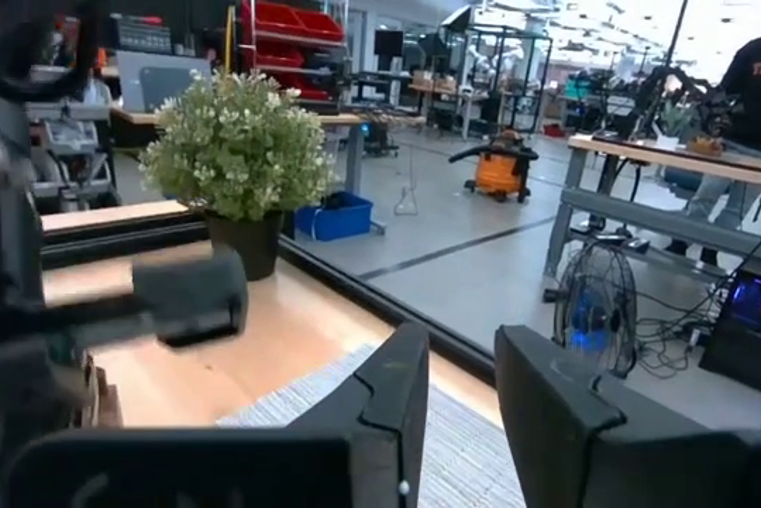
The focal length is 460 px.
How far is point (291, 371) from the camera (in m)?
0.382
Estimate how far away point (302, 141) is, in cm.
47.1
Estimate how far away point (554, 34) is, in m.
4.578
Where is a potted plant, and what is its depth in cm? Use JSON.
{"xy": [237, 160], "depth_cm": 41.8}
